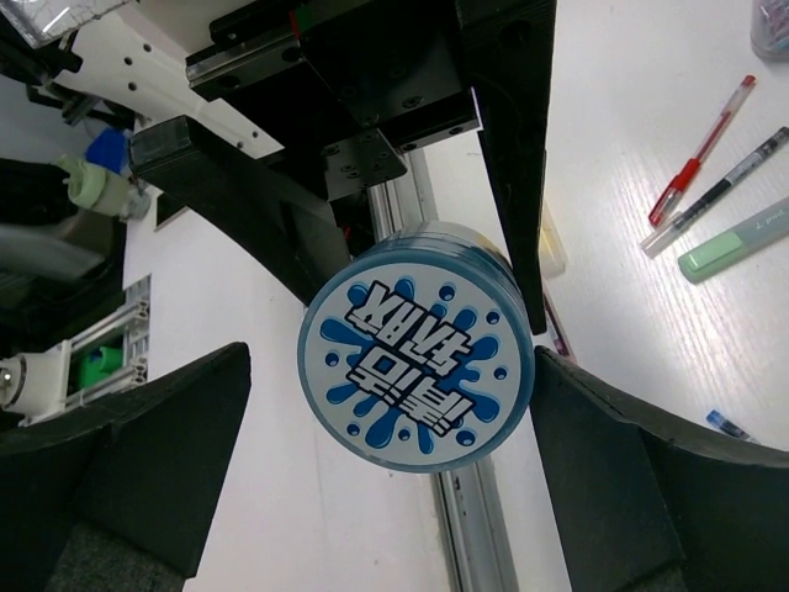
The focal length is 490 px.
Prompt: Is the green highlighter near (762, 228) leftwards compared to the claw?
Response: no

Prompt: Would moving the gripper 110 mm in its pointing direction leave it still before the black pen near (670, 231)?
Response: yes

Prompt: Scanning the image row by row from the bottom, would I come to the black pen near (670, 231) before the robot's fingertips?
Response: no

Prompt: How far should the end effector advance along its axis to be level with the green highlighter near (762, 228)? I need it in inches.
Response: 7.8 in

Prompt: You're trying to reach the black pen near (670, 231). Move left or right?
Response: right

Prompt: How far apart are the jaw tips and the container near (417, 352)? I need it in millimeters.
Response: 24 mm

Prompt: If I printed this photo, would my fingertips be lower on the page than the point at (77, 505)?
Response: no

